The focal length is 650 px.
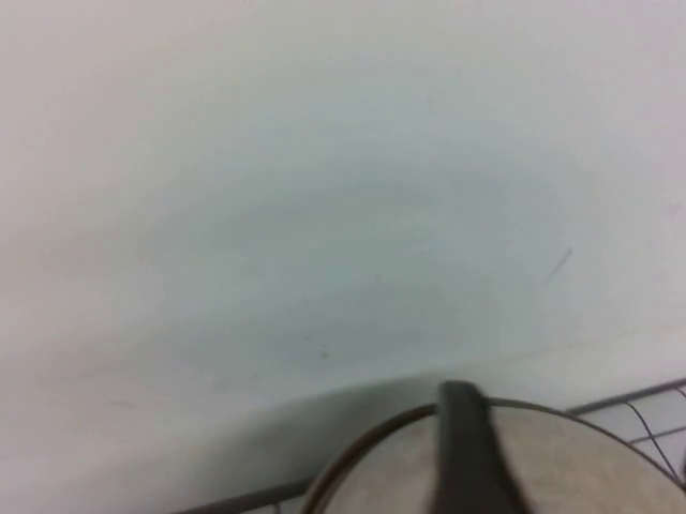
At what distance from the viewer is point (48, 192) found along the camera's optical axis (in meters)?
0.236

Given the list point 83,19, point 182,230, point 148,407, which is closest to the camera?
point 83,19

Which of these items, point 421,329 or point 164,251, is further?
point 421,329

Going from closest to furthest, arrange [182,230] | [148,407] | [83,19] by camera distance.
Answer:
[83,19], [182,230], [148,407]

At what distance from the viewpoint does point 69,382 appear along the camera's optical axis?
30.4 cm

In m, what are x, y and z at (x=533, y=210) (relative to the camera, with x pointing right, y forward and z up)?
(0.096, 0.320, 0.027)

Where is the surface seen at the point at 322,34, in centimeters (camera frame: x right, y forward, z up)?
(-0.6, 22.6, 8.1)

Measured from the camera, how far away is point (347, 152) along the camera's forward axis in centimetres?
26.3

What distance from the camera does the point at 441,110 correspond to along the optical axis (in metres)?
0.262

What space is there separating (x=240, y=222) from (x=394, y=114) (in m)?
0.077

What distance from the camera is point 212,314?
0.302 metres

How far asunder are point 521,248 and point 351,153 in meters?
0.123

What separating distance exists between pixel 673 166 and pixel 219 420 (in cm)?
27.3

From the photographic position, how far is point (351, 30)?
0.748 ft

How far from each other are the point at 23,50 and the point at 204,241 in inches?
3.88

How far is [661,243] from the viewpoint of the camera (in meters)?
0.372

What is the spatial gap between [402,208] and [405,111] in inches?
1.97

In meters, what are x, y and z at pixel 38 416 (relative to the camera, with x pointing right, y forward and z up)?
(-0.145, 0.314, -0.072)

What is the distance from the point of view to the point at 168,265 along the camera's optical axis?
0.275 m

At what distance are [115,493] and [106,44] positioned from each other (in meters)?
0.266

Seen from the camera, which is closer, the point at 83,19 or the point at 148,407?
the point at 83,19

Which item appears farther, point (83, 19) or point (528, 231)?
point (528, 231)

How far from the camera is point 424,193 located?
0.954 ft
